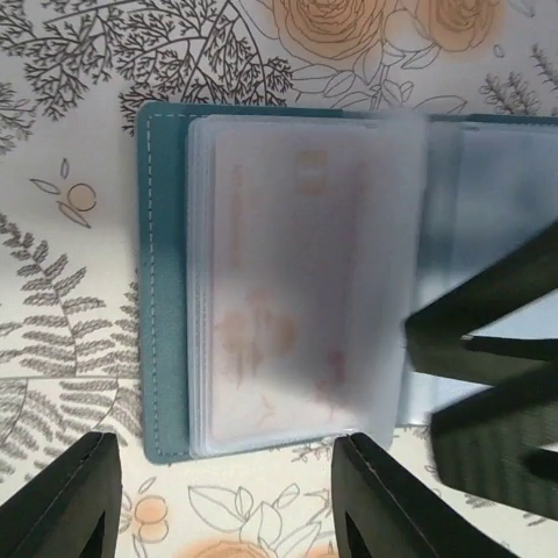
Does the pale VIP card at [291, 185] have a width larger than 0.02 meters?
Options: Yes | No
Yes
Across the image, toward the pale VIP card at [291, 185], which way does the teal card holder at [164, 121] need to go? Left or right?
Options: left | right
right
